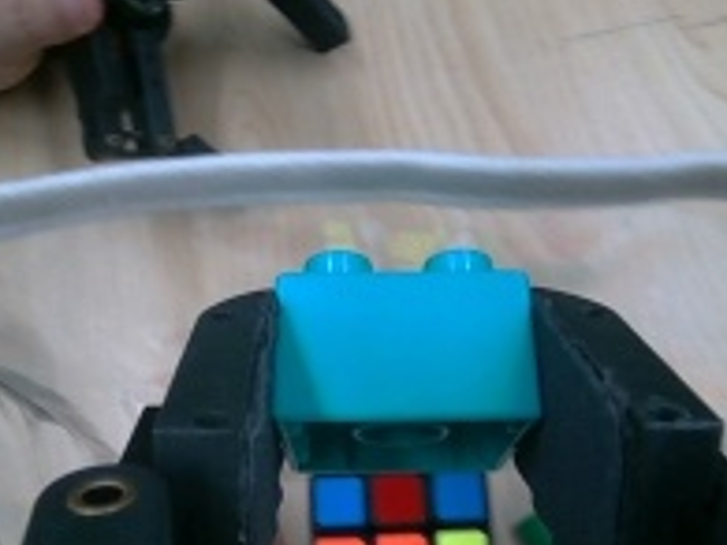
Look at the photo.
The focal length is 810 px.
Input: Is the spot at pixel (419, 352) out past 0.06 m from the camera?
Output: Yes
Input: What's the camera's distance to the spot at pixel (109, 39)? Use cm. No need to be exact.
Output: 32
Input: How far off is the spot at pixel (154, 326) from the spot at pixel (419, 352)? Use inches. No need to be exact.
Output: 10
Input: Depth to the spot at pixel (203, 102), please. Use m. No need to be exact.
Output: 0.39
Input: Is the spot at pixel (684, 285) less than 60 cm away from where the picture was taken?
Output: Yes
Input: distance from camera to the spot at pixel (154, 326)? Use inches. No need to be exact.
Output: 13
